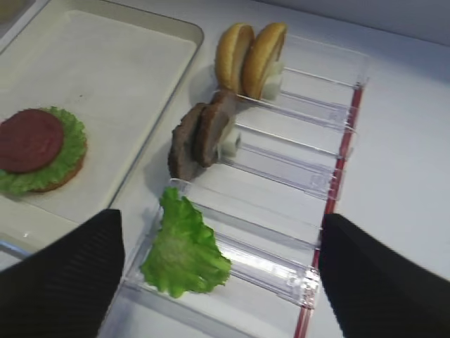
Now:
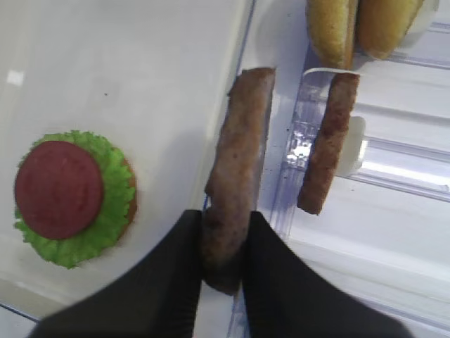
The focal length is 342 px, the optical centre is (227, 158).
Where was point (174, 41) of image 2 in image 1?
[137, 74]
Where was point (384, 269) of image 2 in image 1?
[243, 220]
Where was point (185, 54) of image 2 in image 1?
[142, 82]
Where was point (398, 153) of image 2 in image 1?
[260, 154]
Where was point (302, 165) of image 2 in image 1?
hidden
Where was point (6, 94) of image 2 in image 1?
[4, 83]
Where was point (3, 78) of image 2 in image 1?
[5, 74]
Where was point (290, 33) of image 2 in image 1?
[209, 83]
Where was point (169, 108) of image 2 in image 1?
[123, 110]
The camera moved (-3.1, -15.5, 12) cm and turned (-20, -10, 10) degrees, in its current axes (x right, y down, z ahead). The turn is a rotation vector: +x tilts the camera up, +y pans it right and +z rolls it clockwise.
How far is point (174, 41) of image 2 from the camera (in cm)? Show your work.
In image 1: (137, 74)
Lens distortion: small
With the camera's turn undone = (137, 74) rotated by (20, 10, -10) degrees = (164, -49)
Parallax in y = -49 - 41 = -90 px
Pixels from centre = -49 - 158 = -207 px
Depth = (focal length * move down - pixels from centre * move ahead) / parallax = (342 * (-15.5) - (-207) * 12) / (-90) = (-5301 - (-2484)) / (-90) = -2817 / (-90) = 31.3 cm
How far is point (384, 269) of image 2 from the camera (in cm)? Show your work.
In image 1: (243, 220)
Lens distortion: small
With the camera's turn undone = (243, 220) rotated by (20, 10, -10) degrees = (304, 90)
Parallax in y = 90 - 269 = -179 px
Pixels from centre = 90 - 158 = -68 px
Depth = (focal length * move down - pixels from centre * move ahead) / parallax = (342 * (-15.5) - (-68) * 12) / (-179) = (-5301 - (-816)) / (-179) = -4485 / (-179) = 25.1 cm
